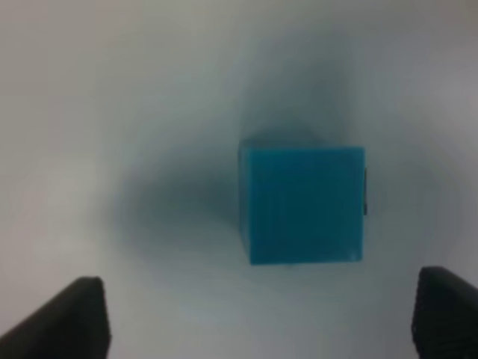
jaw tips to the blue cube at <302, 203> forward along the gripper's pointing direction (centimeters)	4
Hand cam up/down from the tool axis for the blue cube at <302, 203>	up
the blue cube at <302, 203> side relative to gripper (left/right)	right
